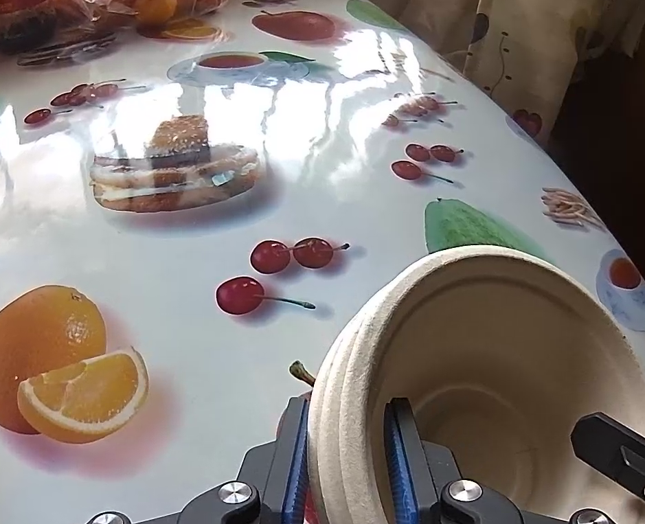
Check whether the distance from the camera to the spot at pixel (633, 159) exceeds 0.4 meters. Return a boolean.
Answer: True
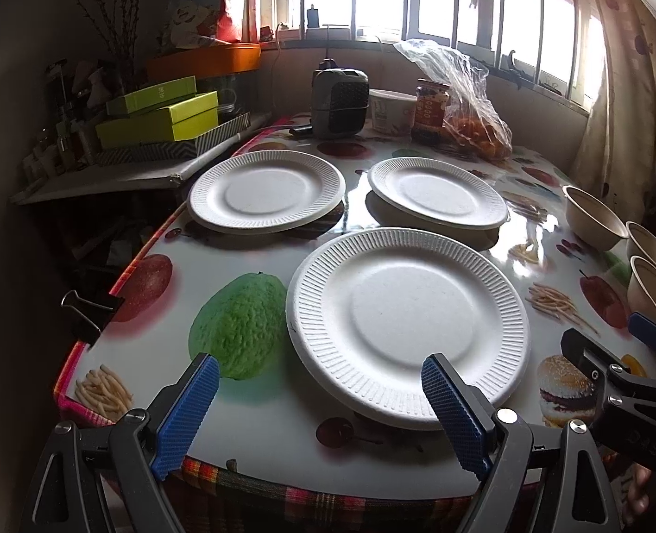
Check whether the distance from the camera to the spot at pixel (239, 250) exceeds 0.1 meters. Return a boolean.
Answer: True
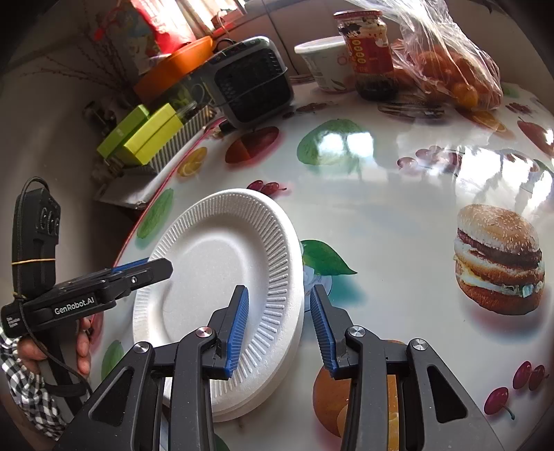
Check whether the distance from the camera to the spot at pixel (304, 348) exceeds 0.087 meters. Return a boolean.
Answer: True
